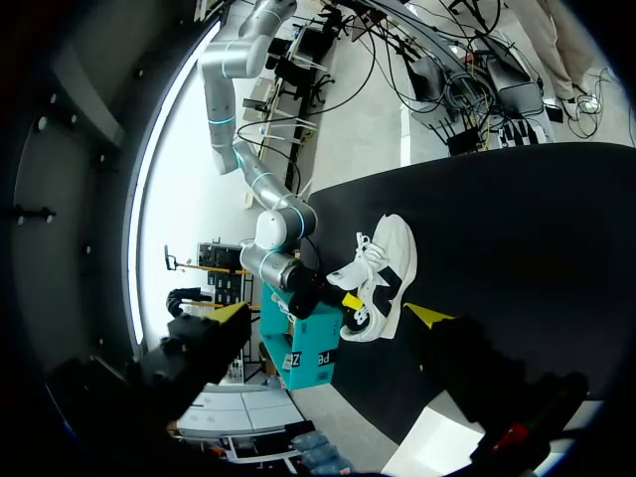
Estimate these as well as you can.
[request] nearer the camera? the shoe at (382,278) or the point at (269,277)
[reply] shoe at (382,278)
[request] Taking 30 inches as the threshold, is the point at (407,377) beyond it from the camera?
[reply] no
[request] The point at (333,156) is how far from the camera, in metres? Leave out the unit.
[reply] 2.38
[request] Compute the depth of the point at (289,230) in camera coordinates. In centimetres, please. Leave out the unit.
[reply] 52
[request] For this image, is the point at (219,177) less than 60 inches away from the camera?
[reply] no
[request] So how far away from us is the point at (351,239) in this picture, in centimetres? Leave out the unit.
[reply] 62
